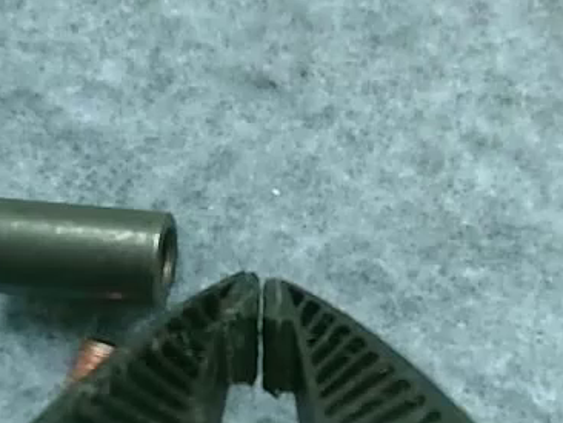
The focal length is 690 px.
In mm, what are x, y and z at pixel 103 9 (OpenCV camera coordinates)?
(-37, -42, 145)

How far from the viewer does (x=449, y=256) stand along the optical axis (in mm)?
137

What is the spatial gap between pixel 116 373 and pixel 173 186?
5.0 centimetres

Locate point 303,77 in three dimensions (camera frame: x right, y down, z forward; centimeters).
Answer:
(0.5, -2.8, 14.1)

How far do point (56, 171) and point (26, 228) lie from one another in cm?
1.9

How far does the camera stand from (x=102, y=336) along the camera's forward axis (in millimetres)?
140

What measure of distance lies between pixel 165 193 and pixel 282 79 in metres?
0.033

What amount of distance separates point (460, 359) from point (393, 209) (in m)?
0.032

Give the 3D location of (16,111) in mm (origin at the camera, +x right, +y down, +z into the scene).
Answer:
(-54, -21, 144)

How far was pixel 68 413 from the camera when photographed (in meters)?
0.092

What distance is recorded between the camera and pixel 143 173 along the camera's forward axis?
142mm

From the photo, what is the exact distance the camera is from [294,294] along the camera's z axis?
12.0cm

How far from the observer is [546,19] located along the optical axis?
140 millimetres

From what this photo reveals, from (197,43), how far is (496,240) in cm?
7.3

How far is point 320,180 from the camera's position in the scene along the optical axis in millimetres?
140

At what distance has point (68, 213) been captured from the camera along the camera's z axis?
12.9 cm

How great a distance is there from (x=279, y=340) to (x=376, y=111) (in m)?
0.053

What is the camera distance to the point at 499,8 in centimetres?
14.0
